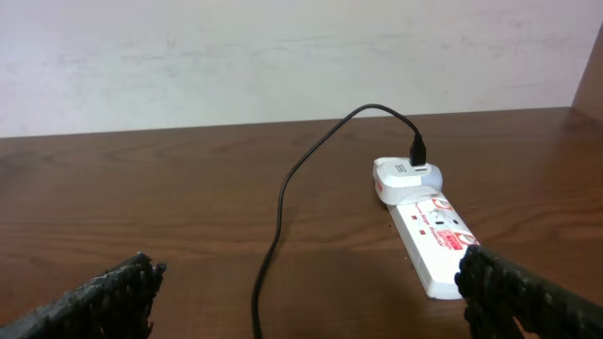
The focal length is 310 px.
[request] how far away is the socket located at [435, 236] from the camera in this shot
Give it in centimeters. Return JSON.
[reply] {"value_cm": 29.1}
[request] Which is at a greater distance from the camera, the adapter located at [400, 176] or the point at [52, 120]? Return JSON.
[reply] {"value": "point at [52, 120]"}
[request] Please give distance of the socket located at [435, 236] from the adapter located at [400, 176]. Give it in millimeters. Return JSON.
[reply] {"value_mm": 72}
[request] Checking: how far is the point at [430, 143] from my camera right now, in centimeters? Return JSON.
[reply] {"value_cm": 51.1}
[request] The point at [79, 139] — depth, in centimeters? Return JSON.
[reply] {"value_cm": 59.3}
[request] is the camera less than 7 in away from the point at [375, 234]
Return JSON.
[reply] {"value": false}
